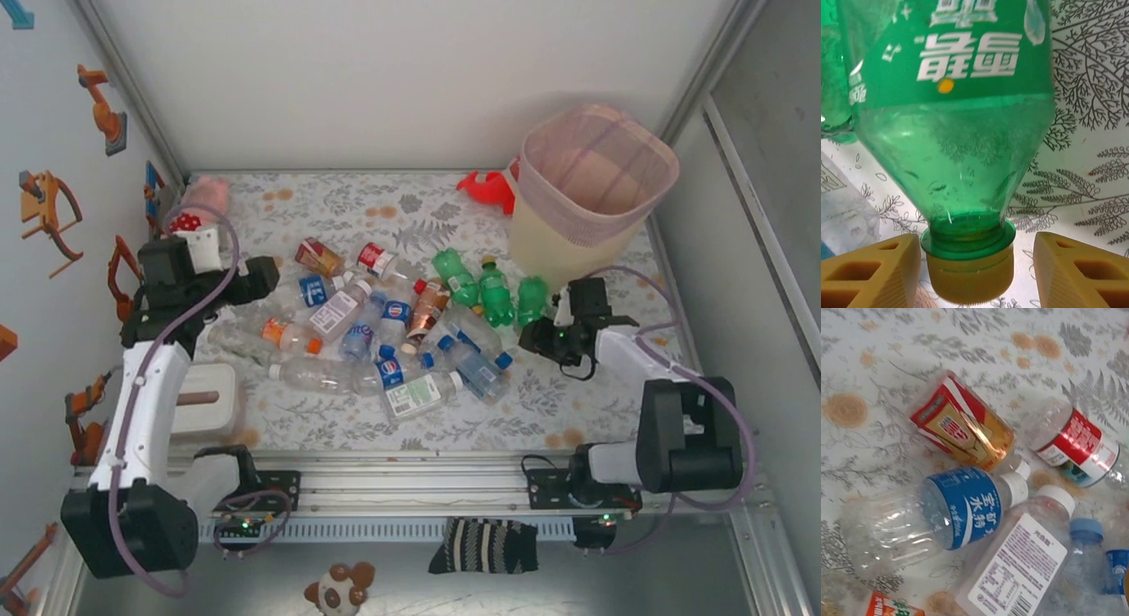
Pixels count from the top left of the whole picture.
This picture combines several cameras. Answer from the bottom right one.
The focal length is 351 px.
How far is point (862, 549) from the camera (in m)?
0.271
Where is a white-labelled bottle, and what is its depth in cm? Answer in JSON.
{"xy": [1019, 575], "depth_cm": 28.8}
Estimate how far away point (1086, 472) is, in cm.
35.2
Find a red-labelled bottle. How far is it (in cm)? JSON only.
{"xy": [961, 424], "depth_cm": 31.1}
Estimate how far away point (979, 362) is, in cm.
42.9
